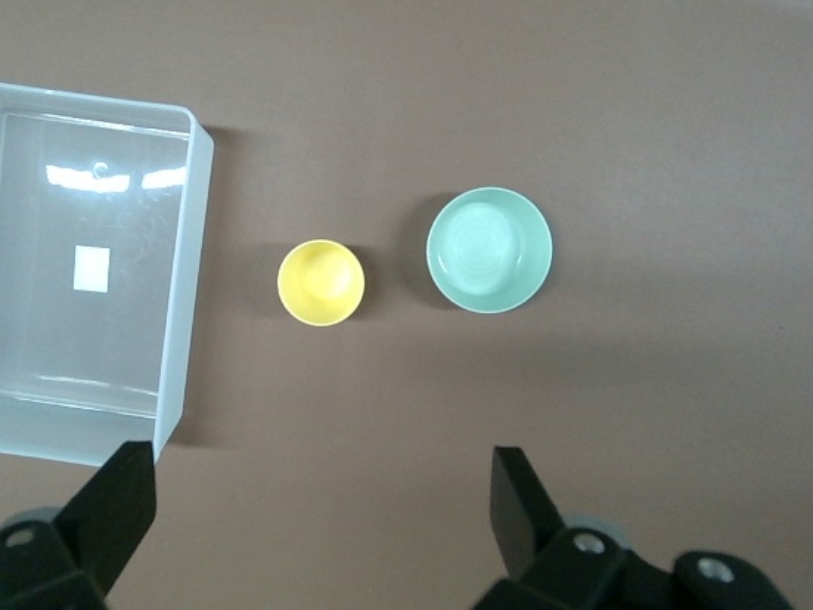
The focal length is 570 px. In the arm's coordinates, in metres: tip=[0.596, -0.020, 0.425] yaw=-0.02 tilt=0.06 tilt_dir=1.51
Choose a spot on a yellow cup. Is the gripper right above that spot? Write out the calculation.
Yellow cup: at (320, 282)
Where the gripper would land: (350, 311)
Gap right in the image ~ -0.031 m
Gap up in the image ~ 0.027 m
Image right, in the arm's axes = (cos(yaw), sin(yaw)) = (cos(-0.02), sin(-0.02)) = (1.000, -0.020)
Image up, in the arm's axes = (-sin(yaw), cos(yaw)) = (0.020, 1.000)
Move = gap right * image right + gap up * image up = -0.031 * (1.000, -0.020) + 0.027 * (0.020, 1.000) = (-0.030, 0.028) m
Target = tip + move = (0.596, -0.020) + (-0.030, 0.028) = (0.566, 0.008) m
Length of the move = sqrt((-0.030)**2 + 0.028**2) = 0.041 m
Lined up (within 0.02 m)? 0.041 >= 0.02, so no
